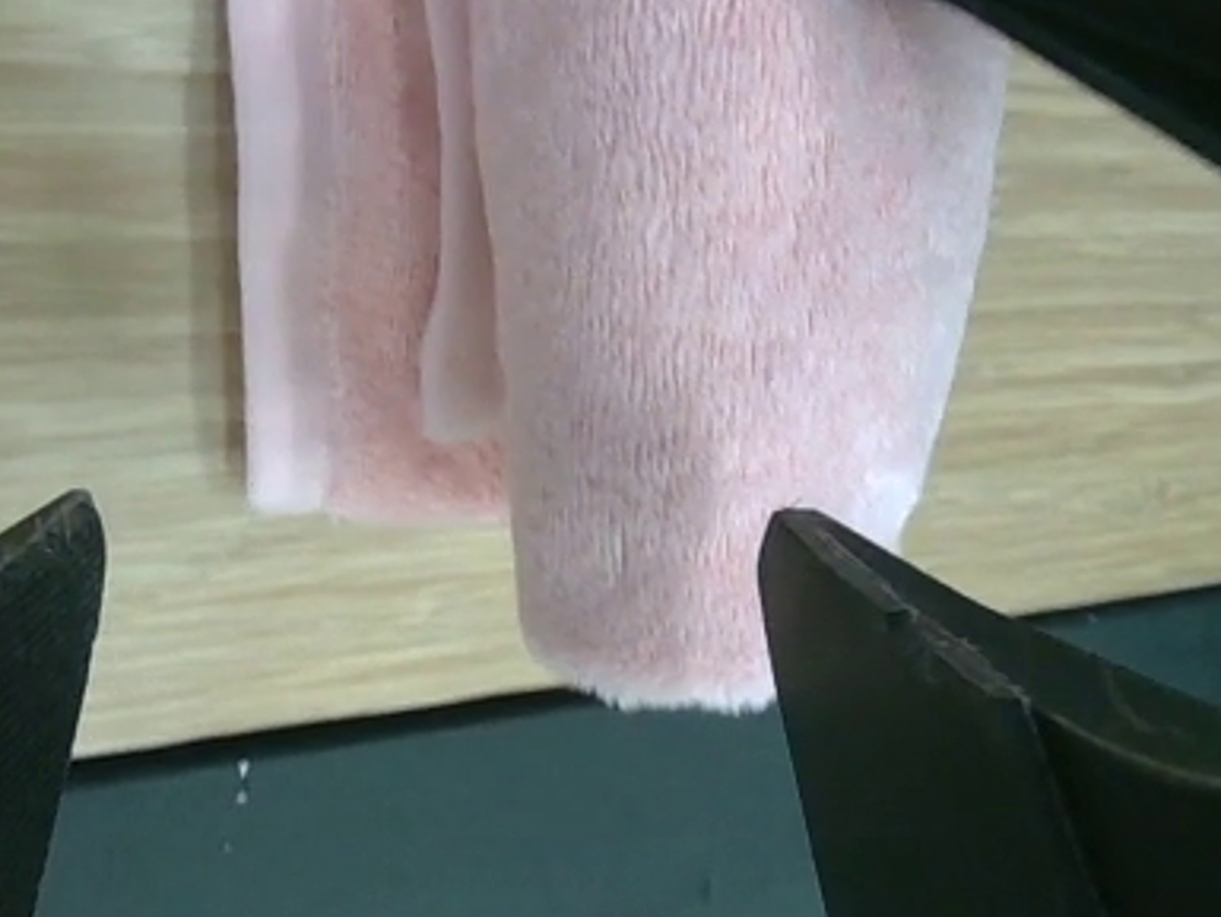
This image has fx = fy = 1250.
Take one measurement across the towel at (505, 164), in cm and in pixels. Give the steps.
Real span ≈ 12.0 cm
Edges: (242, 164), (991, 164)
Span in pixels = 991 - 242 = 749 px
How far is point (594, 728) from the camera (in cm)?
28.1
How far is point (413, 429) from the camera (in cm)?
24.2
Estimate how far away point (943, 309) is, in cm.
18.0
